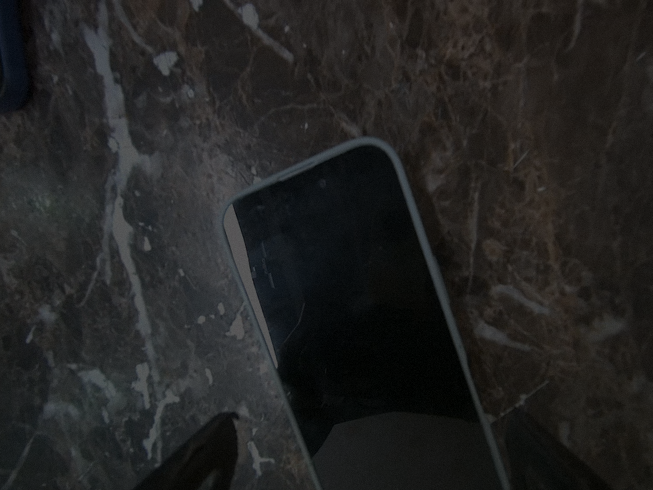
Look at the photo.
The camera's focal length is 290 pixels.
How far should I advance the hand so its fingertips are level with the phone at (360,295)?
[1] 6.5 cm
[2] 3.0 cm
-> [2]
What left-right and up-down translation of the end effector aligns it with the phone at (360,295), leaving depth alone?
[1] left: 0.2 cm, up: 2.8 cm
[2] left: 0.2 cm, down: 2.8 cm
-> [1]
